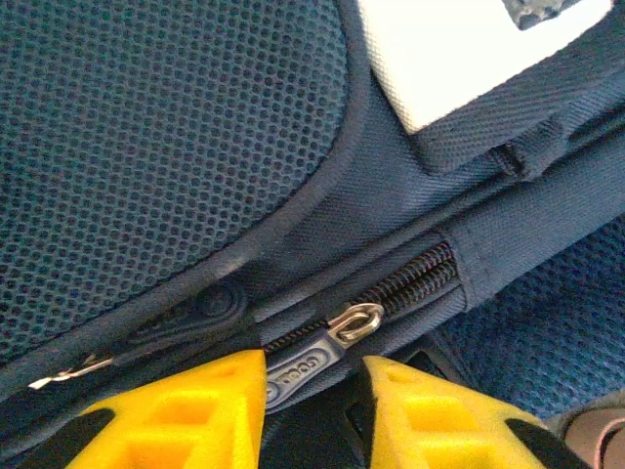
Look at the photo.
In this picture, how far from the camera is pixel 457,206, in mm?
101 millimetres

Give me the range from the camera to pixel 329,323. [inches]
3.8 inches

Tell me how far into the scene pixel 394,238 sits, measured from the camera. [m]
0.097 metres

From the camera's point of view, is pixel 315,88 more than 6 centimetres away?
Yes

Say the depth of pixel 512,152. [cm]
9.6 centimetres

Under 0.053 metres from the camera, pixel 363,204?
No

